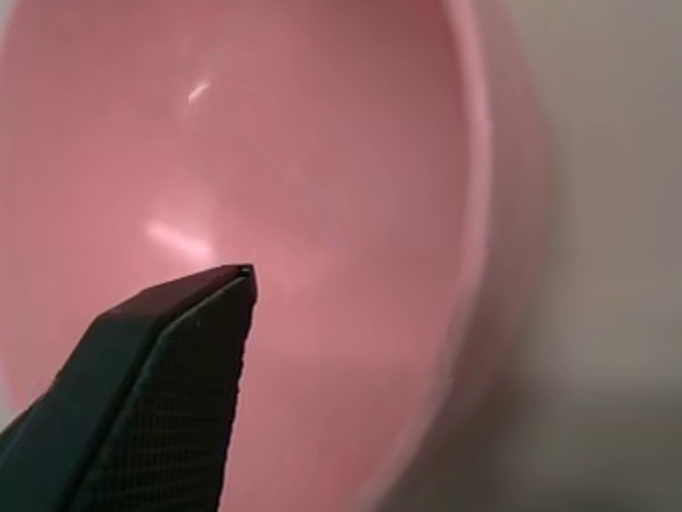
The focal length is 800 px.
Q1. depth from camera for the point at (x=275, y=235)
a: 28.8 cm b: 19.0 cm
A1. b

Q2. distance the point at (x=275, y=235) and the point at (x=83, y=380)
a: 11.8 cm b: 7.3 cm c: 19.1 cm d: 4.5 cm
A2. a

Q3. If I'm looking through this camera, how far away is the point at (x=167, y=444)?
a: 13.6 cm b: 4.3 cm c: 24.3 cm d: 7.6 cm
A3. d

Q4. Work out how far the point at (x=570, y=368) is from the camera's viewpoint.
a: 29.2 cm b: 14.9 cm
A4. b

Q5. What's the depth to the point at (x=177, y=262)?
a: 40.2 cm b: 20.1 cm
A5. b

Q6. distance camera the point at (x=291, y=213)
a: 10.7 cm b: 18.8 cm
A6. b

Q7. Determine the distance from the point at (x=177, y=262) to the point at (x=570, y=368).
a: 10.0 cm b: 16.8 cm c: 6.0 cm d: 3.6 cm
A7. a

